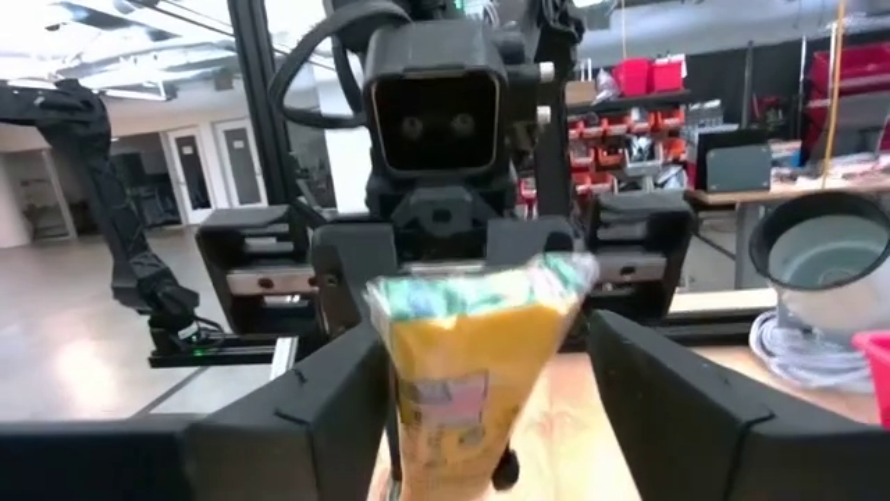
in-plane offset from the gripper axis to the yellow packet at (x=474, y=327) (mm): left 6, up 16
